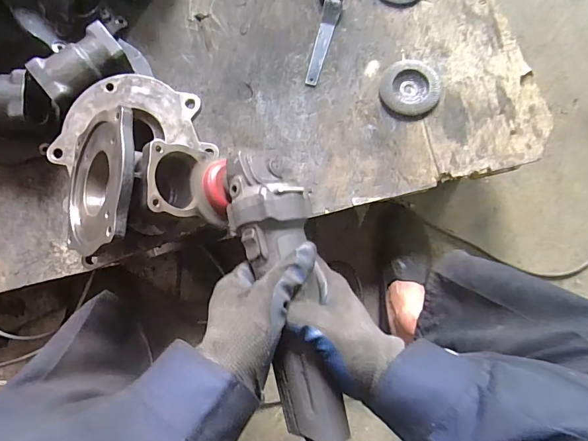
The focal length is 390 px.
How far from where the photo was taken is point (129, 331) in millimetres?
566

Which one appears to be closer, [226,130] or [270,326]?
[270,326]

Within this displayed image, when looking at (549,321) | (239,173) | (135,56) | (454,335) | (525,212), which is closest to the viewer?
(239,173)

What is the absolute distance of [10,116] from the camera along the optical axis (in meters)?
0.52

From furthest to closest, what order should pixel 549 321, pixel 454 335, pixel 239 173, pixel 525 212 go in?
pixel 525 212, pixel 454 335, pixel 549 321, pixel 239 173

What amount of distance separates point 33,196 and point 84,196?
0.25 metres

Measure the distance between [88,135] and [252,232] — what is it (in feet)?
0.80

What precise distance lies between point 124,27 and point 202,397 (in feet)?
2.06

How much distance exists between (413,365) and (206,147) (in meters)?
0.33

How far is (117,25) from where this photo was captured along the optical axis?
627mm

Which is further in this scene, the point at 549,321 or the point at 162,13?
the point at 162,13

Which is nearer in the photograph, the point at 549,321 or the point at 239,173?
the point at 239,173

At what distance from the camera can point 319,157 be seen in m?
0.65

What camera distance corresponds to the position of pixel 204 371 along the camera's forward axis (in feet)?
0.91

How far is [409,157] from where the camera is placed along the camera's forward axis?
65.2 cm

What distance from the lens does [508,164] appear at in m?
0.65

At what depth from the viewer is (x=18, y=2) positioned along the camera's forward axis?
0.57 m

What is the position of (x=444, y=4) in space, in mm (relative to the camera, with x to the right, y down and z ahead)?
(263, -384, 699)

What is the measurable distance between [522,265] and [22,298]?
96.9 centimetres

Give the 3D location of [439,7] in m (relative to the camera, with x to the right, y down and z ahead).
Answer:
(0.255, -0.378, 0.698)

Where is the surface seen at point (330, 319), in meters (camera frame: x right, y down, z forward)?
(0.028, 0.080, 0.328)

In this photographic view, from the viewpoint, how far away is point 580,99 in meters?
0.89

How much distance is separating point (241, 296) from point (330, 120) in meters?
0.43
